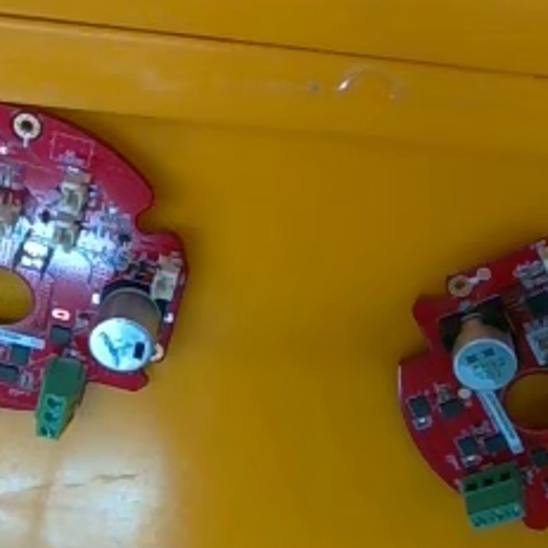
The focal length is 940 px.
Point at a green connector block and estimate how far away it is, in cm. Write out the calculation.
Pixel: (62, 387)
Opposite edges: (52, 437), (68, 358)
Span in the image = √((68 − 52)² + (437 − 358)²) = 81 px
Actual span ≈ 2.1 cm
Depth = focal length × actual span ÷ span in the image = 940 × 2.1 ÷ 81 = 24.4 cm
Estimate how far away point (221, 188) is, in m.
0.24
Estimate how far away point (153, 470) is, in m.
0.27
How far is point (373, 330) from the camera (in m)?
0.26
